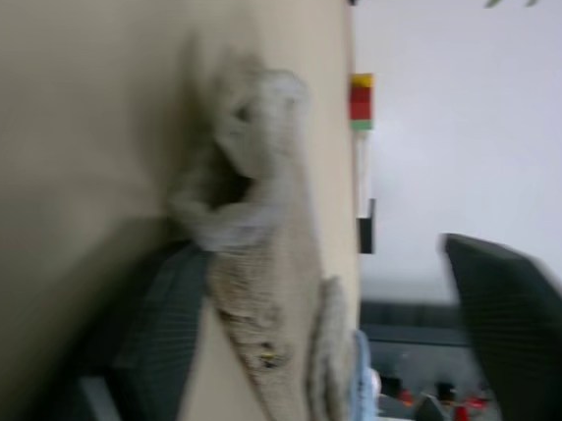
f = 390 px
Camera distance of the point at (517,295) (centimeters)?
7.0 centimeters

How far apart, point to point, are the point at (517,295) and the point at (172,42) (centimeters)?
9.1 centimeters

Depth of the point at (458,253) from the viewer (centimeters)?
9.4 centimeters

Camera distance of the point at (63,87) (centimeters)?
6.4 centimeters

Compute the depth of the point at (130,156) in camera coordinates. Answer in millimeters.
79 millimeters

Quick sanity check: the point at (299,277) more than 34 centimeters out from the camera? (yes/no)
no

